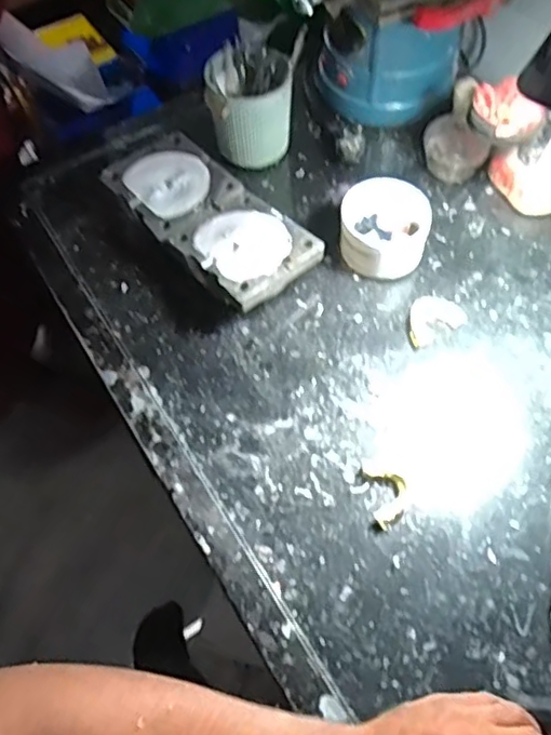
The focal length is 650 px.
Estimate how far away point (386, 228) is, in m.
0.679
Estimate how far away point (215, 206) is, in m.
0.696
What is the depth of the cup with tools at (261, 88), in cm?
76.3
